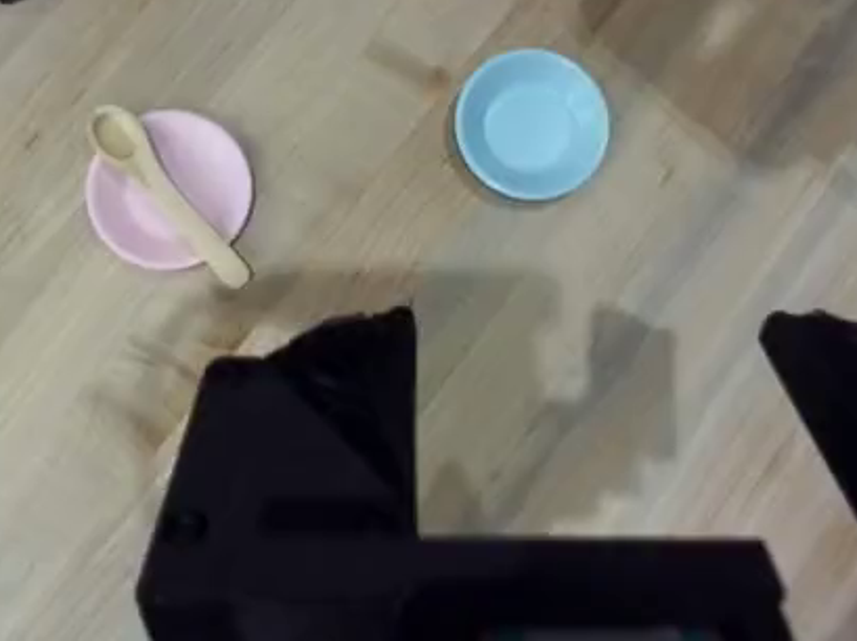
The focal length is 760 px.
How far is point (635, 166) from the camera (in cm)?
40.2
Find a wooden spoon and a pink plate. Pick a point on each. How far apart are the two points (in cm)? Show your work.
Wooden spoon: at (118, 135), depth ≈ 37.0 cm
Pink plate: at (198, 149), depth ≈ 37.9 cm
Offset across the image ≈ 3.6 cm
Depth offset = 37.9 - 37.0 = 0.9 cm
Distance = √(offset across the image² + depth offset²) = √(3.6² + 0.9²) = 3.7 cm
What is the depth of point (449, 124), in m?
0.397
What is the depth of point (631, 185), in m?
0.400
